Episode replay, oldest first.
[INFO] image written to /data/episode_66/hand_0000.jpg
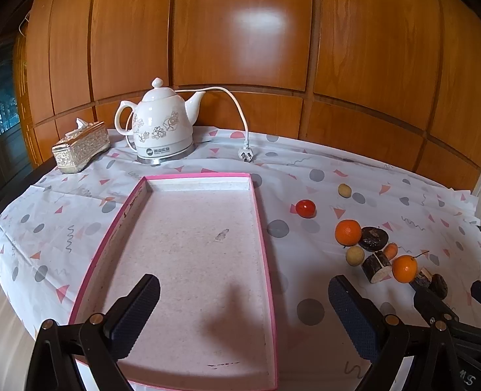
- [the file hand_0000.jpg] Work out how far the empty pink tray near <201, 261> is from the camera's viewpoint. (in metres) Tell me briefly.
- The camera is 0.215 metres from the empty pink tray near <201, 261>.
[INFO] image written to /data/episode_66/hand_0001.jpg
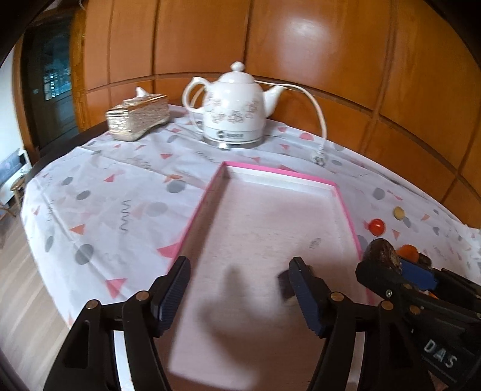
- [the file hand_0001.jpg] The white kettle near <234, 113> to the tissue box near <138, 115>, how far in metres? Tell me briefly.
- Around 0.263 metres, point to point.
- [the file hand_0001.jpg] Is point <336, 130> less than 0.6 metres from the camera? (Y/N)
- Y
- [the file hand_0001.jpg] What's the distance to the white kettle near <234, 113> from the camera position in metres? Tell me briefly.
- Roughly 0.333 metres.
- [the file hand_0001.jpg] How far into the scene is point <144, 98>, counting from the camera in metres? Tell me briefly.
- I'd say 0.399 metres.
